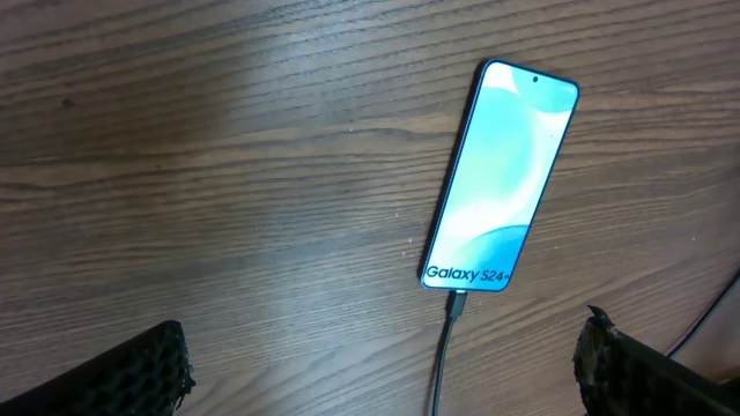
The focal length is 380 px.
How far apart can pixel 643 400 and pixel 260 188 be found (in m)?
0.195

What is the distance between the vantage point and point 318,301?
0.258 meters

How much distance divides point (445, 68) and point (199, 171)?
6.06 inches

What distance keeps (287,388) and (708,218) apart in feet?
1.310

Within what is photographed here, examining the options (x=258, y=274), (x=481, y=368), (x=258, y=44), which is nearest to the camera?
(x=258, y=44)

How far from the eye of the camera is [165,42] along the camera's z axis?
0.181m

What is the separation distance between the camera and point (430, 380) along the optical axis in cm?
31.7

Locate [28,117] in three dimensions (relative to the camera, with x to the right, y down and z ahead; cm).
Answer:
(-16.2, -4.4, 17.6)

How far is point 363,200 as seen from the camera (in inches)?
9.45

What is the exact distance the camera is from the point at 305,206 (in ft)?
0.757

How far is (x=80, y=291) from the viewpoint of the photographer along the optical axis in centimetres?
21.2

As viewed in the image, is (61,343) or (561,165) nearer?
(61,343)

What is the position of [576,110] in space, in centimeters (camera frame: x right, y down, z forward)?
(14.3, -6.9, 26.0)

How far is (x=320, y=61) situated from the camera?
0.203m

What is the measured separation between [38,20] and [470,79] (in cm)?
21.8

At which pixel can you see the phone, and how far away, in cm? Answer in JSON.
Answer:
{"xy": [500, 179], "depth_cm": 25.3}

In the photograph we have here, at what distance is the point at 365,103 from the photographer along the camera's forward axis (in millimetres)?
218

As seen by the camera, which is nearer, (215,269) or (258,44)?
(258,44)
